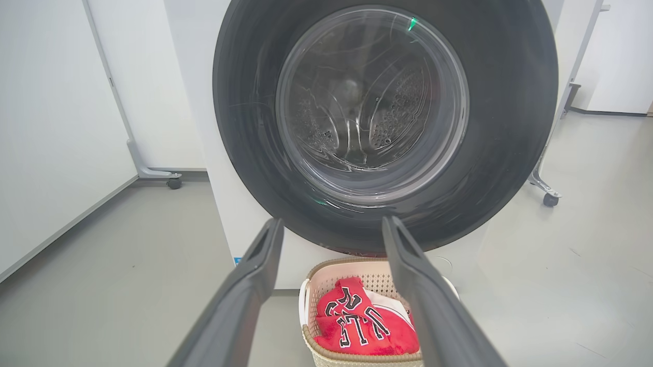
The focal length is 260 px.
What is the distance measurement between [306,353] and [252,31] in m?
0.567

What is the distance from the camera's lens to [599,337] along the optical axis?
50.8cm

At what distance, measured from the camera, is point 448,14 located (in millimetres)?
323

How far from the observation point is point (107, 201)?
1011 mm

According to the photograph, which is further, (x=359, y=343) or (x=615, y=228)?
(x=615, y=228)

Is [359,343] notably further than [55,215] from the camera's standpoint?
No

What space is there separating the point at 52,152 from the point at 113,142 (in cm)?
22.3

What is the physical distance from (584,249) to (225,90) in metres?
1.072

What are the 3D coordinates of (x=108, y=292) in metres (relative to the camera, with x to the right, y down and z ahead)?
(-0.550, 0.277, 0.634)

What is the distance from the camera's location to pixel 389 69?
40.3 cm

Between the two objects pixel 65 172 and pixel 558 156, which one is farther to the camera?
pixel 558 156

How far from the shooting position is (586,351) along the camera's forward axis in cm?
48.5

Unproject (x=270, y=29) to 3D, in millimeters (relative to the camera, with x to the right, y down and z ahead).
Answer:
(-78, -214, 353)

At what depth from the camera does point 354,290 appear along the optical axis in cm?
47.0

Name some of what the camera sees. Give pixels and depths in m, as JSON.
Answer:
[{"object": "steel drum", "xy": [406, 102], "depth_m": 0.429}]

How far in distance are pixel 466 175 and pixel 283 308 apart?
1.563ft

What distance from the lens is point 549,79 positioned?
28.7 cm

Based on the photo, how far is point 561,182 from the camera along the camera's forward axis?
1.145 meters
